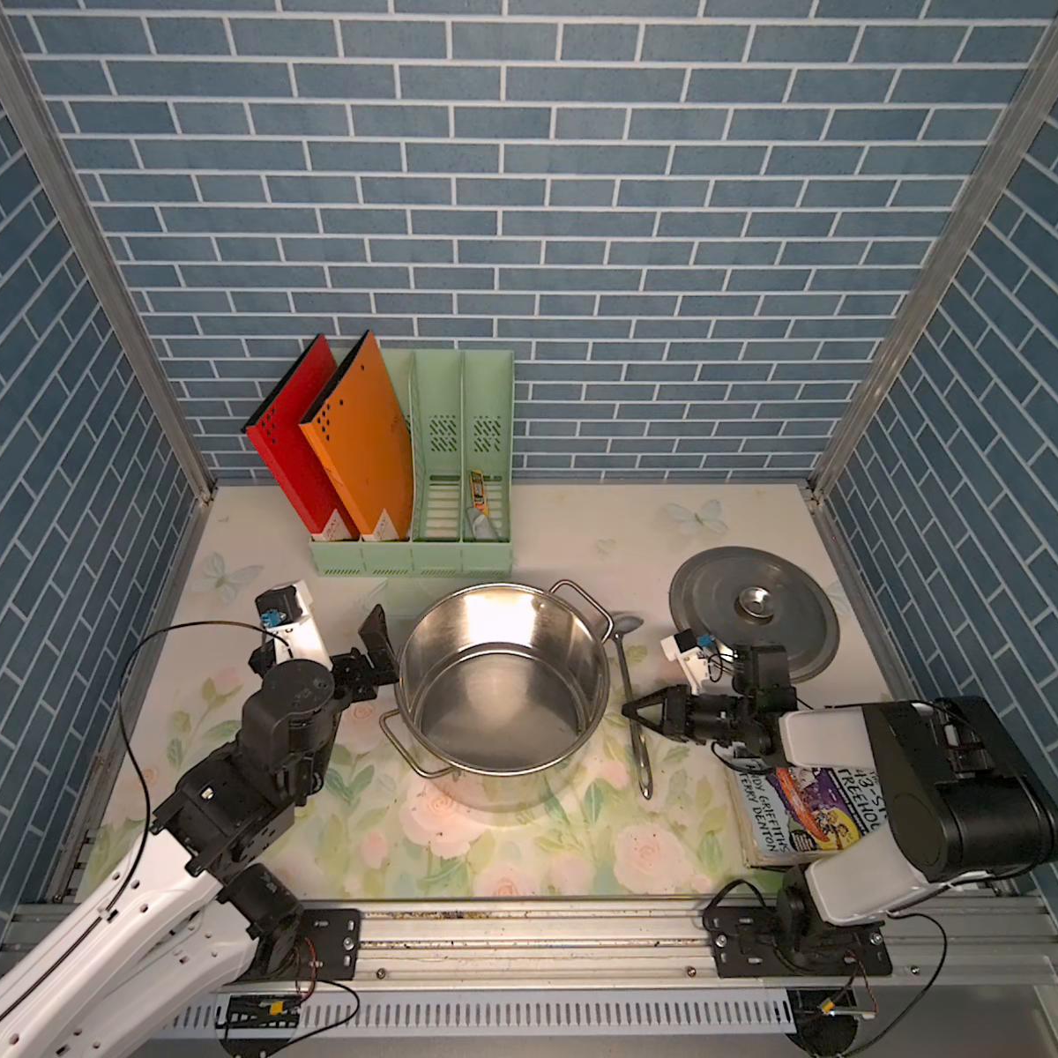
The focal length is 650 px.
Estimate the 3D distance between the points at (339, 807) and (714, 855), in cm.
48.5
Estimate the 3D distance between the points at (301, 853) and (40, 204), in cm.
88.5
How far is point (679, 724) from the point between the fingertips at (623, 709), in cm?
10.8
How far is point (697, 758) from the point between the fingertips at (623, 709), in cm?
12.1
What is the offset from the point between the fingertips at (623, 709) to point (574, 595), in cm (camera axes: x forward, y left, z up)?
-4.6, 7.5, 16.3
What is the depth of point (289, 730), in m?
0.510
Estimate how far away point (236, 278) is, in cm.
94.9
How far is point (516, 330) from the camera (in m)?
1.021
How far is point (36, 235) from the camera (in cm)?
81.6
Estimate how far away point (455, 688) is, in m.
0.948
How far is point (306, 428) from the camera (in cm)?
87.6
